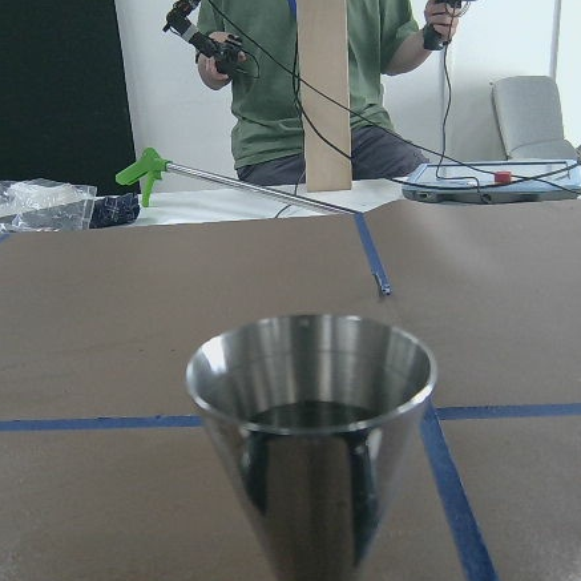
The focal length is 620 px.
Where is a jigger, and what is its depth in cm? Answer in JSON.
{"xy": [311, 402], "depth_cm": 13.9}
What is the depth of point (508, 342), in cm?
36.9
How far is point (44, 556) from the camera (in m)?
0.235
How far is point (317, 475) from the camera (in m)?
0.106
